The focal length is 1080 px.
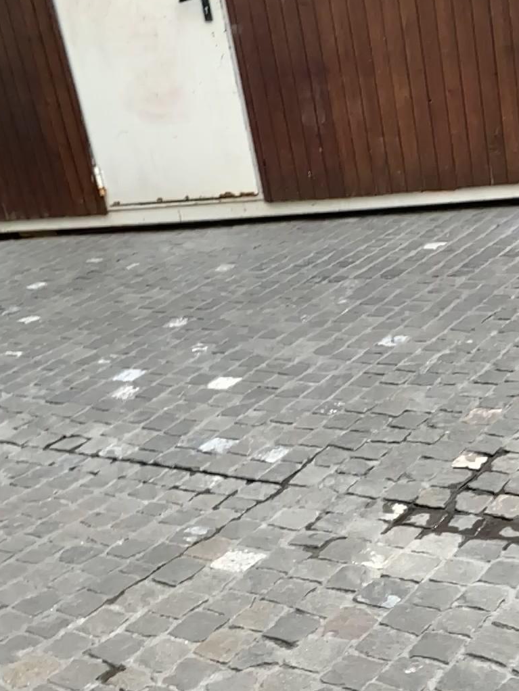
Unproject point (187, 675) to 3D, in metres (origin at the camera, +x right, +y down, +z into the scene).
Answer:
(-0.14, 0.65, 2.13)

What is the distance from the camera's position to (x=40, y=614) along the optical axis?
2.48 metres

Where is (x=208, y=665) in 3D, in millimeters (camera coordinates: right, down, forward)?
(-102, 639, 2157)

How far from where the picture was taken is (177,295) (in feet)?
16.2

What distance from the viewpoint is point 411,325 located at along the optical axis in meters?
4.00

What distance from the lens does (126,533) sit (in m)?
2.83

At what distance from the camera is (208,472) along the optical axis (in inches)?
123

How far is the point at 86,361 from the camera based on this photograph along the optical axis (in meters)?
4.33

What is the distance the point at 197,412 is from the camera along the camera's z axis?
11.8 feet

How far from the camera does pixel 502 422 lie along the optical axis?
3057 mm

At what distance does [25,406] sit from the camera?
3964mm

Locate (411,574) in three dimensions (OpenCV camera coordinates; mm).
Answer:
(335, 508, 2372)
